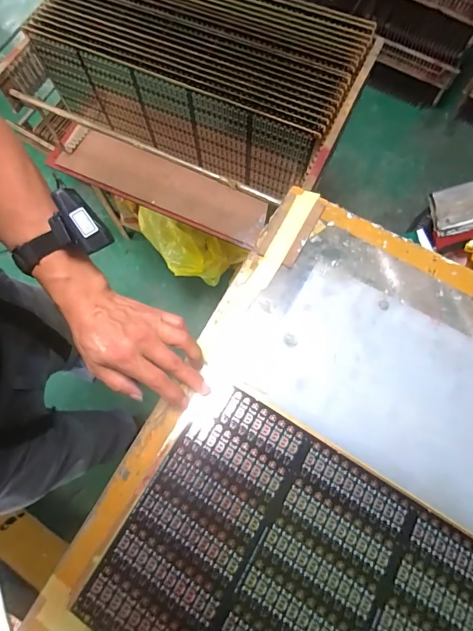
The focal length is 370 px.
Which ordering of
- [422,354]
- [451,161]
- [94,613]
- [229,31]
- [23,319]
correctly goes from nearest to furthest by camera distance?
[94,613] → [422,354] → [23,319] → [229,31] → [451,161]

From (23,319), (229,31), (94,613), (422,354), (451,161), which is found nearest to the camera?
(94,613)

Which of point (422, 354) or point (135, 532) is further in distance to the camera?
point (422, 354)

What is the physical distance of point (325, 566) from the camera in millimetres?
378

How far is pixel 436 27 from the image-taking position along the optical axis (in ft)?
3.97

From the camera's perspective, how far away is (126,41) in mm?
659

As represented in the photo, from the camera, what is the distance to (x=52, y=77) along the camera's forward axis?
2.469 ft

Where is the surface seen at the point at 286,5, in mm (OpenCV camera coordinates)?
(94, -592, 657)

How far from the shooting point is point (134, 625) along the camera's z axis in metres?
0.35

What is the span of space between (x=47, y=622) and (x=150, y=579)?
0.383ft

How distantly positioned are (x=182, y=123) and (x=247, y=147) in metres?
0.14

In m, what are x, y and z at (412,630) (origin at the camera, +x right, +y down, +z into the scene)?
(0.156, 0.280, 0.366)

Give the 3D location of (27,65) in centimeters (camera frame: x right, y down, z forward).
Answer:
(-43.2, -51.7, 69.5)

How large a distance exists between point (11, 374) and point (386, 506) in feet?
1.59

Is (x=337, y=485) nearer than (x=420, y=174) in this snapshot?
Yes

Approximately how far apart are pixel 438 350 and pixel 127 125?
77.7 cm

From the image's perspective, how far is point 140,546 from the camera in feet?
1.22

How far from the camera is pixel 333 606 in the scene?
1.211 ft

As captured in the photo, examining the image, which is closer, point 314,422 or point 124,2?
point 314,422

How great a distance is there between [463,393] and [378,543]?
18.1 centimetres

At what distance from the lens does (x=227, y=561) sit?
37.3cm

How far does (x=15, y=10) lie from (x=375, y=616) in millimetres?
2646

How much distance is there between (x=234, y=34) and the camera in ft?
2.11
